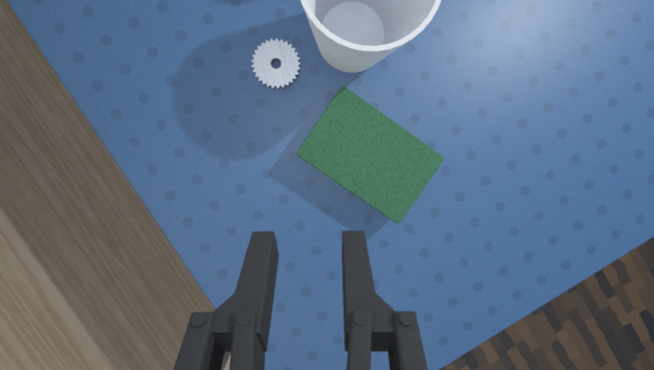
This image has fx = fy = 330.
how far the sponge at (370,154) from the cup at (366,23)
I need it in mm.
118 mm

distance camera the sponge at (370,154)
I need it in mm.
275 mm

At what distance from the camera does the gear at (273,55) appear, in mm?
284 mm

As seen in the photo, which lies farther from the camera: point (468,88) or point (34,189)?
Point (34,189)

